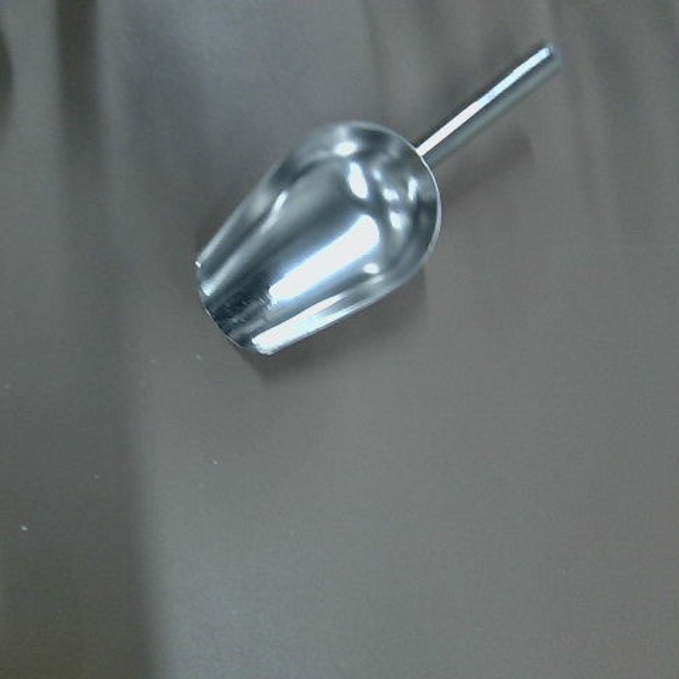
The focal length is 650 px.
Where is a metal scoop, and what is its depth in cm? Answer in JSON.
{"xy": [335, 229], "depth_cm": 37.0}
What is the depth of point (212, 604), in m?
0.38
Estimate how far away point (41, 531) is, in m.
0.38
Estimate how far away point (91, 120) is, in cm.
40.4
